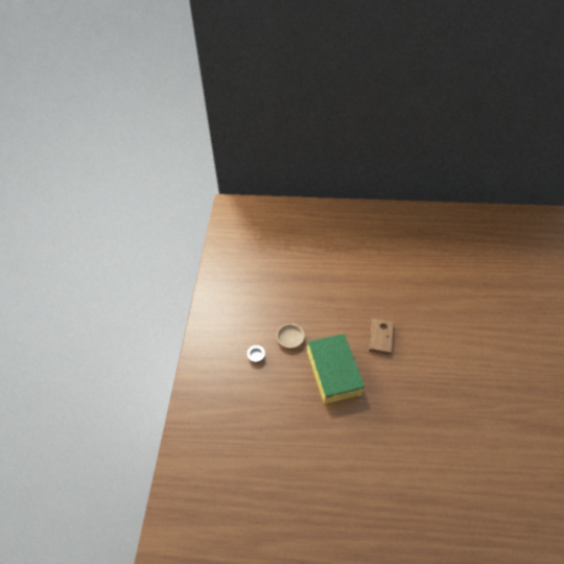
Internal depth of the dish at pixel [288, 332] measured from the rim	0.4 in
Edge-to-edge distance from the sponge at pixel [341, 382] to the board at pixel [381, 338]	1.7 in
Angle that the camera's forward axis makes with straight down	38 deg
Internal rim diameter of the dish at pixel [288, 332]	2.0 in
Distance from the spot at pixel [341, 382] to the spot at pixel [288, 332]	6.1 in
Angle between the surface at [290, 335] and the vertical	90 deg
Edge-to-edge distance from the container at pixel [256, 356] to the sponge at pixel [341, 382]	3.3 in
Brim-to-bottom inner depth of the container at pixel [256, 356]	0.4 in
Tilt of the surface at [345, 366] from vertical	90 deg
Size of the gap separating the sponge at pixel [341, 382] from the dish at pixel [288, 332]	0.6 in
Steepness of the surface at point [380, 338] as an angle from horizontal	0 deg
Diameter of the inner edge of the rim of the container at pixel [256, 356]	1.0 in
